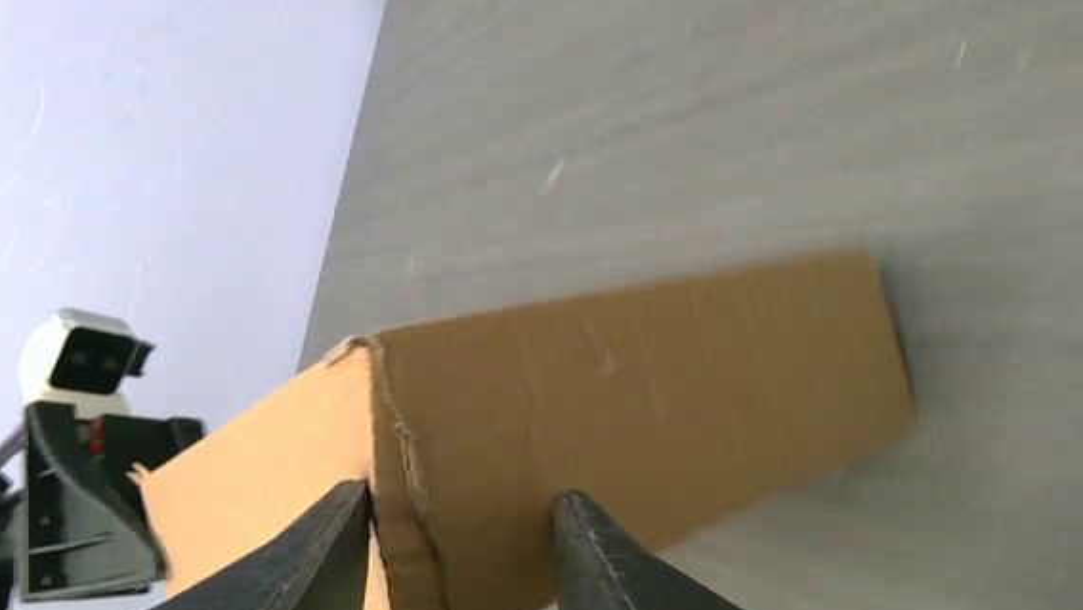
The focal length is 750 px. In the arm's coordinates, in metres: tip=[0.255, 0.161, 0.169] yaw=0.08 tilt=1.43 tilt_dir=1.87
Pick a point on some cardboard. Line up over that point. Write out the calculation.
Cardboard: at (677, 398)
Going straight down, the gripper lands at: (460, 498)
Offset right in the image ≈ 0.013 m
Offset up in the image ≈ 0.030 m
Image right, in the arm's axes = (cos(yaw), sin(yaw)) = (cos(0.08), sin(0.08)) = (0.997, 0.080)
Image up, in the arm's axes = (-sin(yaw), cos(yaw)) = (-0.080, 0.997)
Move = offset right * image right + offset up * image up = 0.013 * (0.997, 0.080) + 0.030 * (-0.080, 0.997) = (0.011, 0.031) m
Goal = tip + move = (0.255, 0.161) + (0.011, 0.031) = (0.266, 0.192) m
Distance to move = sqrt(0.011^2 + 0.031^2) = 0.033 m
Lined up already (within 0.02 m)? 0.033 >= 0.02, so no
